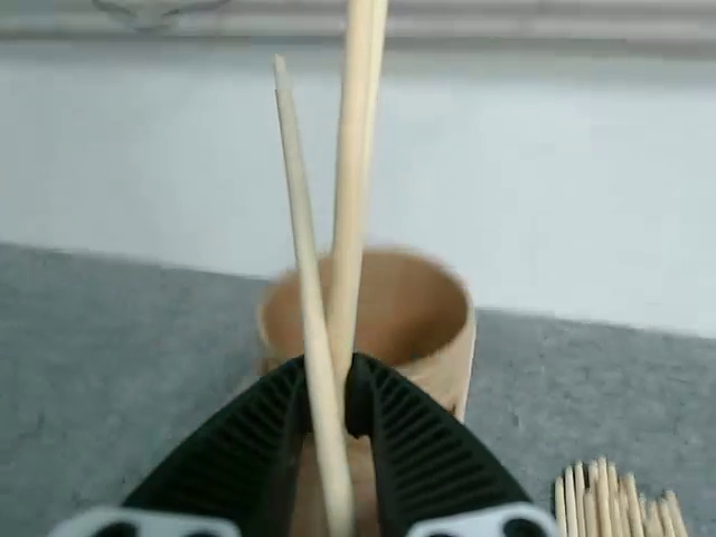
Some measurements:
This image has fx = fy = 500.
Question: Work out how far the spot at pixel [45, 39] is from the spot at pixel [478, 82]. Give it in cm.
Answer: Straight line: 36.5 cm.

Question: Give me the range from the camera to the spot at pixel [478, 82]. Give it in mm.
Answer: The depth is 361 mm.

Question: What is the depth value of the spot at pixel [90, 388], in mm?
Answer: It's roughly 386 mm from the lens.

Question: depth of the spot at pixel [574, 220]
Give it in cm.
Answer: About 39.9 cm.

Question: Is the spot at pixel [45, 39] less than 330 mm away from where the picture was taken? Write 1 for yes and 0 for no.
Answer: 0

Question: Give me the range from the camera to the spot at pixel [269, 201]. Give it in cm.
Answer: About 46.0 cm from the camera.

